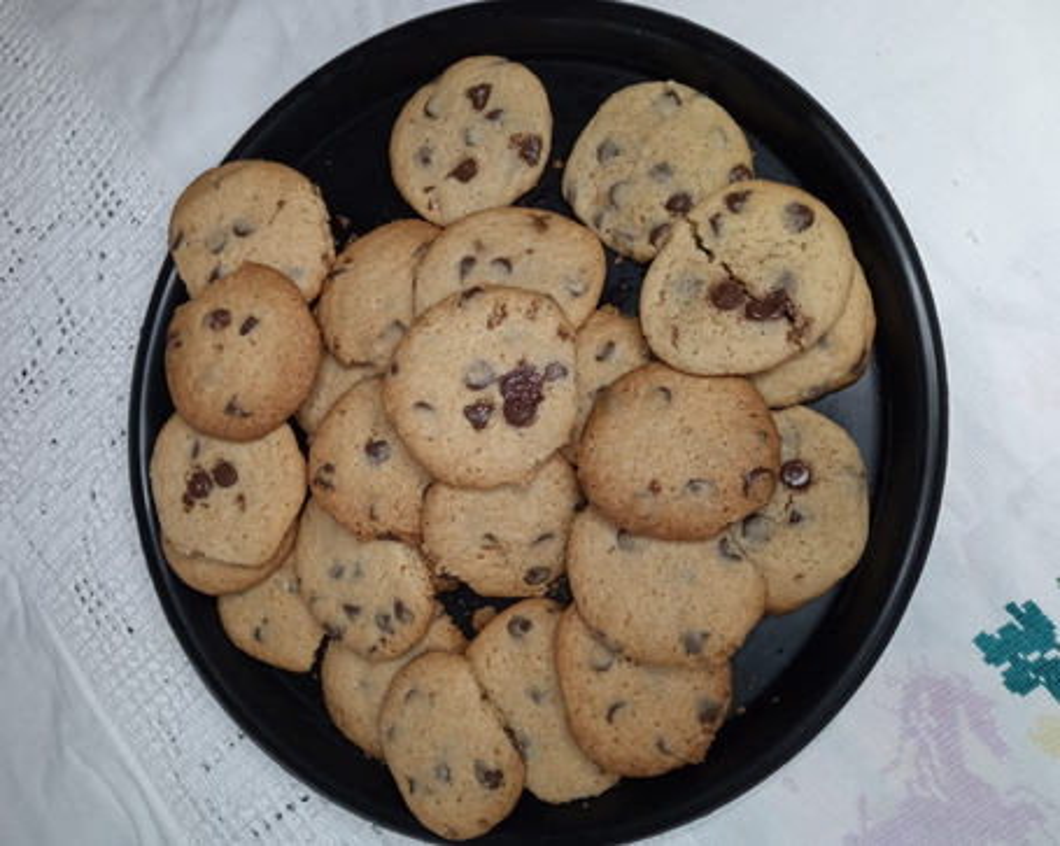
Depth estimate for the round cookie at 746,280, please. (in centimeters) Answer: Around 44.4 cm.
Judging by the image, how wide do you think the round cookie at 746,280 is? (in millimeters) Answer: My estimate is 68 mm.
